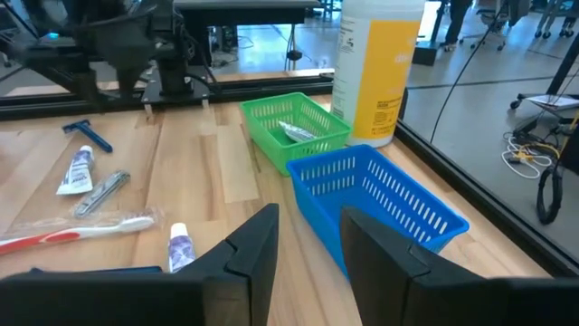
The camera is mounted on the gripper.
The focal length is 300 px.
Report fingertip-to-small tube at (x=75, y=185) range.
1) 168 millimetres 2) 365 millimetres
2
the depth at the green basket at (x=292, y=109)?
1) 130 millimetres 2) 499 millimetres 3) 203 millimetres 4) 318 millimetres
2
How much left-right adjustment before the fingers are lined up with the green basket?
2 millimetres left.
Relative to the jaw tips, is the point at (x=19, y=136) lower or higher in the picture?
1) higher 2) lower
1
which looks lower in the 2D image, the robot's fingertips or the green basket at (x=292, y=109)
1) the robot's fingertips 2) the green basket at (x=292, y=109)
1
